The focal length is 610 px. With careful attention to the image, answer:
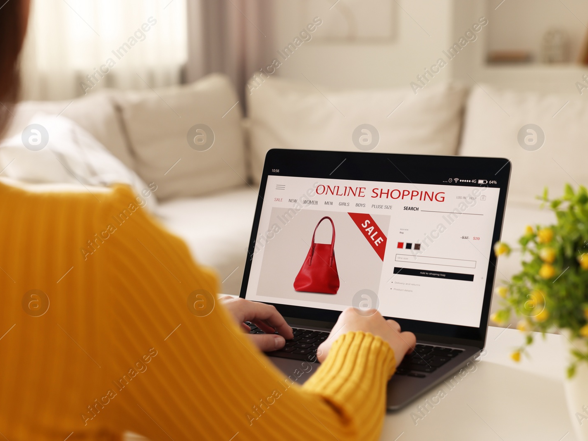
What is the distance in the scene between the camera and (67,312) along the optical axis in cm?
44

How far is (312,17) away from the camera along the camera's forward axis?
3747 mm

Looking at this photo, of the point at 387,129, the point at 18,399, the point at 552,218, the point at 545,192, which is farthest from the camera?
the point at 387,129

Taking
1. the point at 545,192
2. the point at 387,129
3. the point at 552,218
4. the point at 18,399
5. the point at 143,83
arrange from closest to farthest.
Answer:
the point at 18,399 < the point at 545,192 < the point at 552,218 < the point at 387,129 < the point at 143,83

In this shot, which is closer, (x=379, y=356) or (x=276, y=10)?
(x=379, y=356)

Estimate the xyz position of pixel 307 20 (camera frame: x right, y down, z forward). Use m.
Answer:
(0.08, -1.23, 3.76)

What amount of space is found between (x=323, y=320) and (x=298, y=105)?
1837 millimetres

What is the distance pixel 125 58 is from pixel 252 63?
0.93 metres

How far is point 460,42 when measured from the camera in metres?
3.57

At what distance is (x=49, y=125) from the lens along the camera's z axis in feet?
6.80

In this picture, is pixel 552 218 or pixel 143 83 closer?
pixel 552 218

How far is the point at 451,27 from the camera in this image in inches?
135

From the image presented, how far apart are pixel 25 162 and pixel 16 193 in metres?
1.48

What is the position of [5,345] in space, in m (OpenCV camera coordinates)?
(-0.22, 0.09, 0.45)

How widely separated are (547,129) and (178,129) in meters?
1.44

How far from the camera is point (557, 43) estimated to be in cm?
377

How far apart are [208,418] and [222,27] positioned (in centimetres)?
352

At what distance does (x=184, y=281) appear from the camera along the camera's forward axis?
0.47 meters

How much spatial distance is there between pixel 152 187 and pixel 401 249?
5.82 feet

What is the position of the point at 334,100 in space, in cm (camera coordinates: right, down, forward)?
(17, -50, 256)

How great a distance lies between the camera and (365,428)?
1.88 ft

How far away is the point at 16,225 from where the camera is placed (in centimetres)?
45
